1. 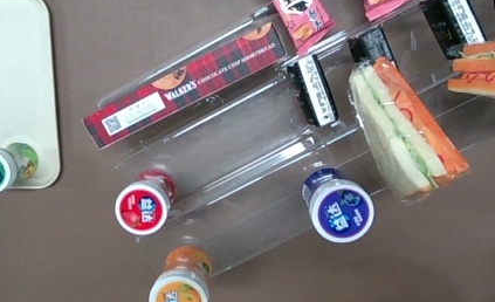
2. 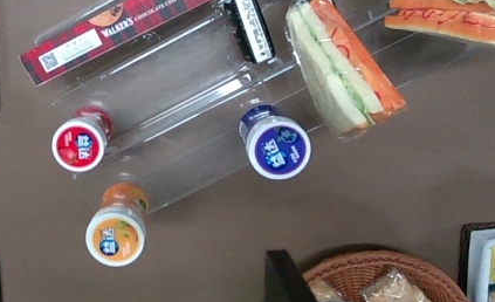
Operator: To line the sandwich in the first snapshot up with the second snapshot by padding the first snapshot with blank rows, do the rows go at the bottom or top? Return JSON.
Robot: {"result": "bottom"}
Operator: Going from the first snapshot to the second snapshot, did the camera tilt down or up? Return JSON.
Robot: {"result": "down"}
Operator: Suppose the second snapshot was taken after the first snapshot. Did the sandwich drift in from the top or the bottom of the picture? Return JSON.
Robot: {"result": "the bottom"}
